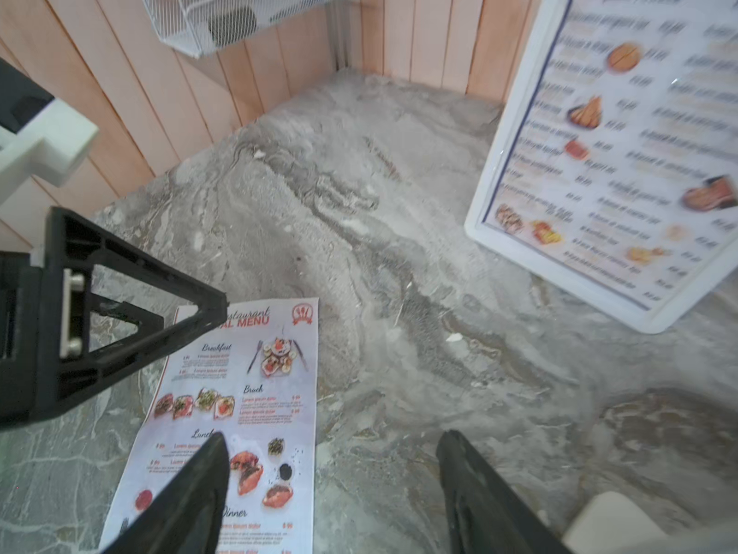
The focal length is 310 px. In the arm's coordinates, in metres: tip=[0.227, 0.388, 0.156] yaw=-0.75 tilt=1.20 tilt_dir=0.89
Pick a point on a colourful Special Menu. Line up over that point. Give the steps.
Colourful Special Menu: pixel (237, 383)
Where the gripper would land: (373, 513)
Gap right in the image ≈ -0.109 m
Gap up in the image ≈ 0.083 m
Image right, in the arm's axes = (cos(yaw), sin(yaw)) = (cos(-0.75), sin(-0.75)) = (0.732, -0.682)
Image up, in the arm's axes = (-sin(yaw), cos(yaw)) = (0.682, 0.732)
Move = gap right × image right + gap up × image up = -0.109 × (0.732, -0.682) + 0.083 × (0.682, 0.732) = (-0.023, 0.135) m
Goal = tip + move = (0.227, 0.388) + (-0.023, 0.135) = (0.204, 0.523) m
Distance to move = √((-0.023)² + 0.135²) = 0.137 m
Lined up to begin with (within 0.02 m)? 0.137 ≥ 0.02, so no
